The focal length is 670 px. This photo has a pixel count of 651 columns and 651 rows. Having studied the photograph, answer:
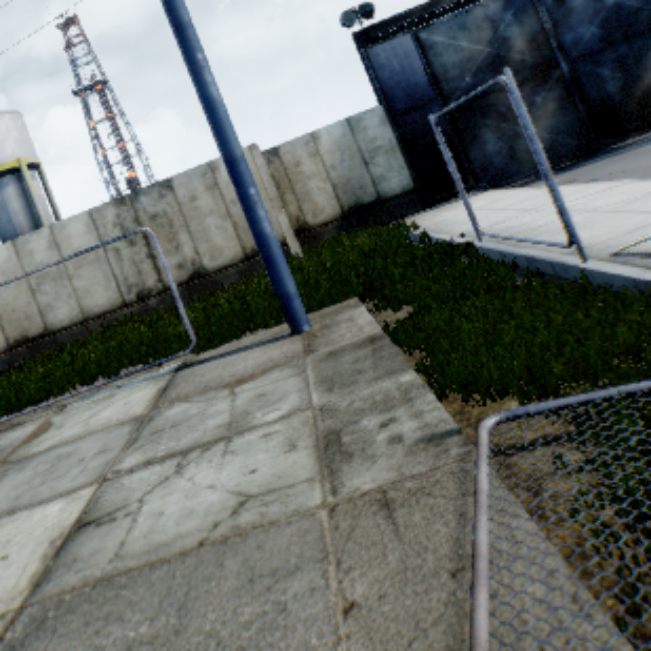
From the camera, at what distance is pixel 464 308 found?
24.8 ft

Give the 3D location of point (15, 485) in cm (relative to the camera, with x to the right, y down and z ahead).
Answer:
(-322, 164, 693)

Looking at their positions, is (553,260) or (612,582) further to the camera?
(553,260)

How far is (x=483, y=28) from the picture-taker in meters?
21.0

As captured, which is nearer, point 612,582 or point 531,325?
point 612,582

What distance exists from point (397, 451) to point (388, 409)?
805mm

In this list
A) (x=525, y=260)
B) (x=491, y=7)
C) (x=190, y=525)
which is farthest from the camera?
(x=491, y=7)

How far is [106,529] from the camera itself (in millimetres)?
4935

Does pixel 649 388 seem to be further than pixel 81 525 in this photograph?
No

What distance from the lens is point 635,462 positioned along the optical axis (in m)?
3.64

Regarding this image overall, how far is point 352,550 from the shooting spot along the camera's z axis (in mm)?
3609

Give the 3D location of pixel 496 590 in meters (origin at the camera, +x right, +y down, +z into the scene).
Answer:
(0.62, 0.99, 2.99)

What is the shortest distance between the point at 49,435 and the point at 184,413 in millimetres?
2581

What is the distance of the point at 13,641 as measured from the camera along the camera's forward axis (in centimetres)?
382

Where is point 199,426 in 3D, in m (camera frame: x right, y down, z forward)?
(-1.26, 0.94, 6.69)

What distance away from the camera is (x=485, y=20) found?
68.8 ft

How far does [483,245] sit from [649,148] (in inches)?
352

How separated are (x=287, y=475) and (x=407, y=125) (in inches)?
721

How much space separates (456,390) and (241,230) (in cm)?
1343

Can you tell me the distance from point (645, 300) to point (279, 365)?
147 inches

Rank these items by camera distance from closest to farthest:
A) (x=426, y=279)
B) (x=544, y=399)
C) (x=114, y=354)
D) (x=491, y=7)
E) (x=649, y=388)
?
(x=649, y=388), (x=544, y=399), (x=426, y=279), (x=114, y=354), (x=491, y=7)

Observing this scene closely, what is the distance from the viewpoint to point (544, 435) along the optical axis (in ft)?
15.0

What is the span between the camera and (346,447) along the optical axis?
4918mm
